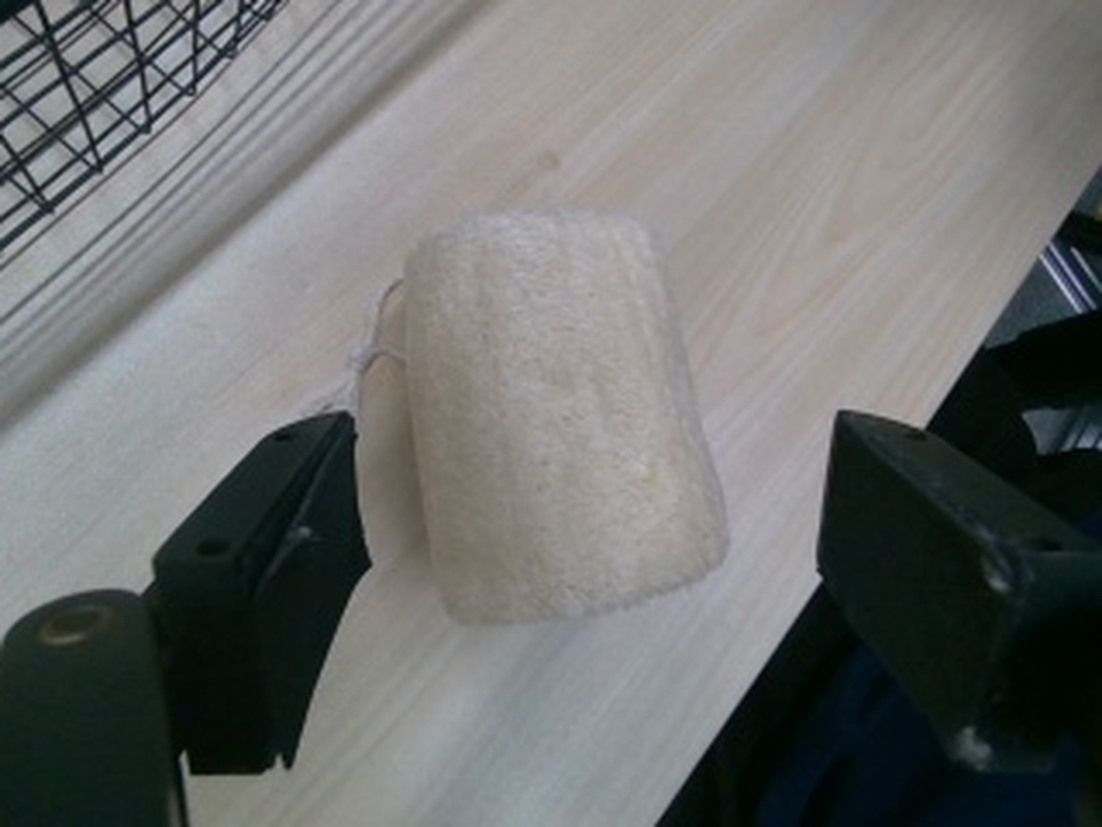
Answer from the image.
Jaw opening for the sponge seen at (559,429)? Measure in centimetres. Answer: 5.6
